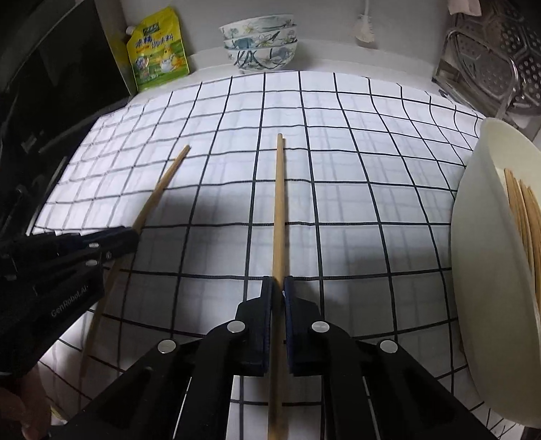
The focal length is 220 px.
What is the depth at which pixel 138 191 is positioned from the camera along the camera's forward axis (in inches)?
7.28

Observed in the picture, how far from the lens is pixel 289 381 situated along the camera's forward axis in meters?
0.10

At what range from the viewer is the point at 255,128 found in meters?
0.21

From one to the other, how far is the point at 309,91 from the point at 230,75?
166 millimetres

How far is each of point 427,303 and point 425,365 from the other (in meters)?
0.04

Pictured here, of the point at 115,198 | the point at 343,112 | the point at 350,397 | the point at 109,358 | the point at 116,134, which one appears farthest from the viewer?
the point at 116,134

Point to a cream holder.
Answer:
(482, 212)

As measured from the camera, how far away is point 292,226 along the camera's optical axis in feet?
0.49

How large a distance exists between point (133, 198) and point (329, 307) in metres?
0.19

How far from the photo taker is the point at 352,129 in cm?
20.7

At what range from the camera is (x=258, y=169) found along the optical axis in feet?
0.60

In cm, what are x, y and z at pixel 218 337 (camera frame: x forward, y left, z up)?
(6.7, 1.8, -4.1)

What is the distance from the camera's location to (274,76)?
0.25m

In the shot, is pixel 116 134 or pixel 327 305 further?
pixel 116 134

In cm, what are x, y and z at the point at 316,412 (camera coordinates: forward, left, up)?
(8.6, -2.5, -10.8)

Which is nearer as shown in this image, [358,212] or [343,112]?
[358,212]

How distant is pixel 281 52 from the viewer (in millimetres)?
254

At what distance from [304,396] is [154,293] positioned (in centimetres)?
11.7
